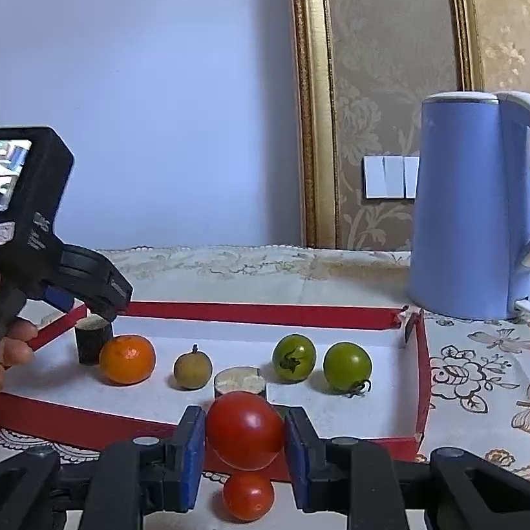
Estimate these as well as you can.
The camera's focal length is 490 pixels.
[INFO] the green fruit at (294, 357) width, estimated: 3.2 cm
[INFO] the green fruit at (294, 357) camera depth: 34.8 cm
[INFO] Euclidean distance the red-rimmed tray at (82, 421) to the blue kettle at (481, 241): 39.1 cm
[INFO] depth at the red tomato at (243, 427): 13.5 cm
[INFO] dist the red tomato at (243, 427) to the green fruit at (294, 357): 21.7 cm
